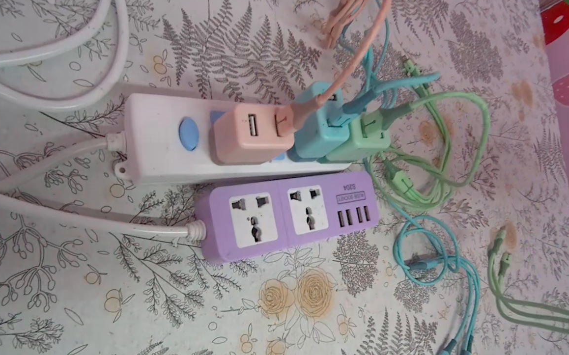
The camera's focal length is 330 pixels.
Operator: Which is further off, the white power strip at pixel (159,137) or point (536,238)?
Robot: Point (536,238)
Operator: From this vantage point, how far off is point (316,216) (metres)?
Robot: Around 0.264 metres
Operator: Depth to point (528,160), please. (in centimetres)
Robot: Around 56.9 centimetres
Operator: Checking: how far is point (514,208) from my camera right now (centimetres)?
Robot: Around 50.8 centimetres
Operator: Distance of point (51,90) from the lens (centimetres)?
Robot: Around 21.1 centimetres
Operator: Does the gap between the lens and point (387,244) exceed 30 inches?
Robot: Nope
